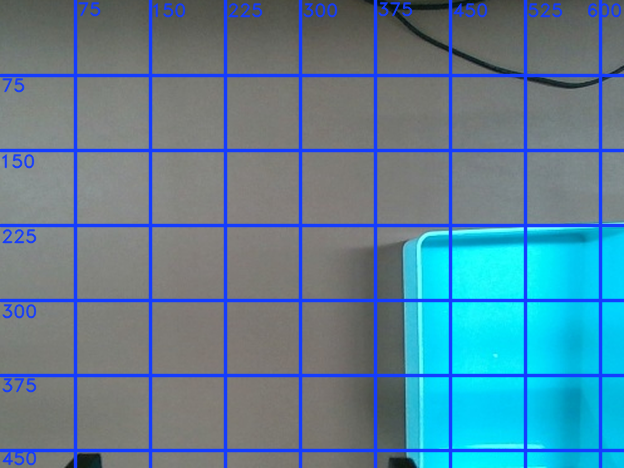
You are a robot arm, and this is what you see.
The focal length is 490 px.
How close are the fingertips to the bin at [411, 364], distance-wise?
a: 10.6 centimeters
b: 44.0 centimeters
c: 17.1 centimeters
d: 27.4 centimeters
b

